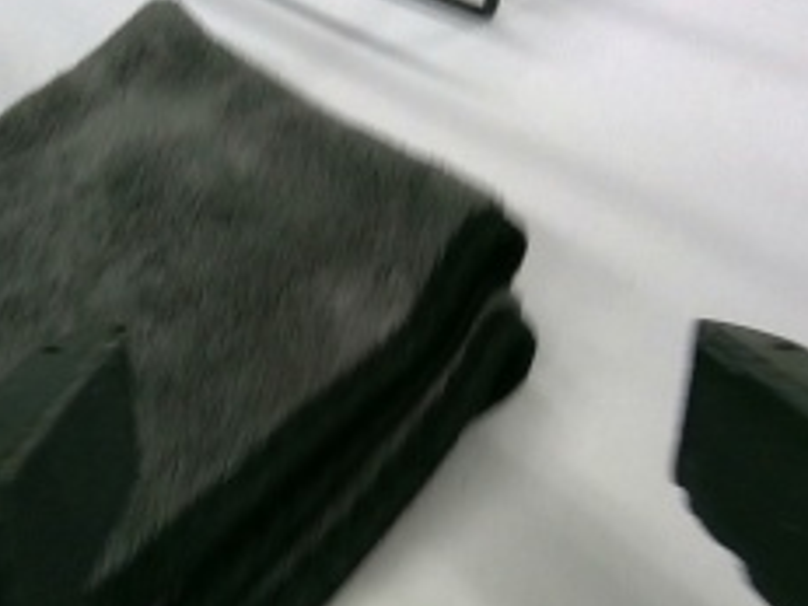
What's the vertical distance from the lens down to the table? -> ~14.3 cm
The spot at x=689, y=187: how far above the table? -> ~0.0 cm
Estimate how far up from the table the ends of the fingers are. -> ~4.6 cm
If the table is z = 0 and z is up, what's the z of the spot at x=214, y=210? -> ~2.2 cm
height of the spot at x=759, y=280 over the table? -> ~0.0 cm
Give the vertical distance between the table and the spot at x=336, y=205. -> ~2.4 cm
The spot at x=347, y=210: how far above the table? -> ~2.4 cm
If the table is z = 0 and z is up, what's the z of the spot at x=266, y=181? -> ~2.2 cm
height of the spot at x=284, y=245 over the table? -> ~2.3 cm
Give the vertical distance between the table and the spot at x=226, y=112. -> ~2.2 cm
